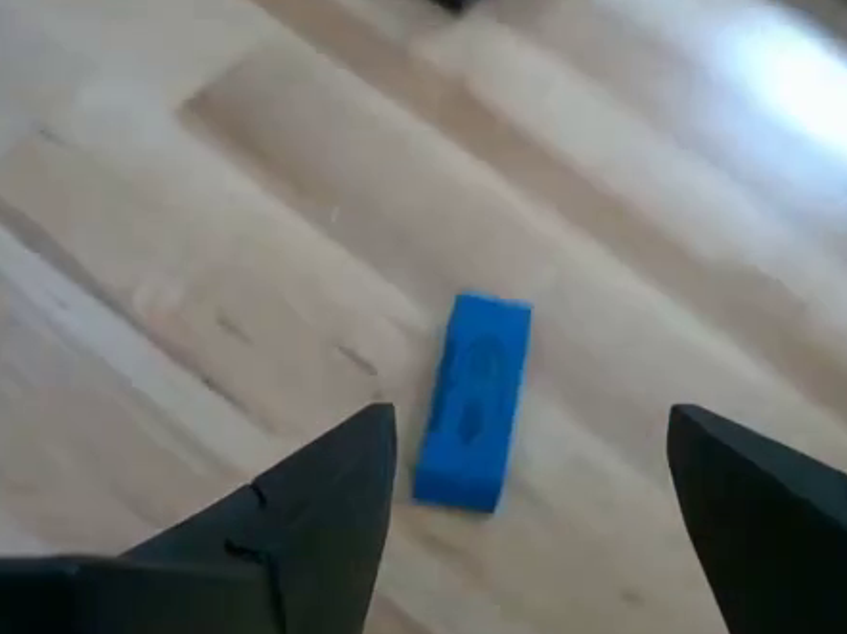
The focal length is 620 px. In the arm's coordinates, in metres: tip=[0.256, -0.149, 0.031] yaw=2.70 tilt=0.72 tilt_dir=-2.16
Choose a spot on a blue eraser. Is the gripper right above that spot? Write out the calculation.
Blue eraser: at (474, 399)
Going straight down, the gripper lands at: (508, 455)
Gap right in the image ≈ -0.008 m
Gap up in the image ≈ 0.013 m
Image right, in the arm's axes = (cos(yaw), sin(yaw)) = (cos(2.70), sin(2.70)) = (-0.904, 0.427)
Image up, in the arm's axes = (-sin(yaw), cos(yaw)) = (-0.427, -0.904)
Move = gap right × image right + gap up × image up = -0.008 × (-0.904, 0.427) + 0.013 × (-0.427, -0.904) = (0.002, -0.015) m
Target = tip + move = (0.256, -0.149) + (0.002, -0.015) = (0.258, -0.164) m
Length of the move = √(0.002² + (-0.015)²) = 0.015 m
Lined up (within 0.02 m)? 0.015 < 0.02, so yes
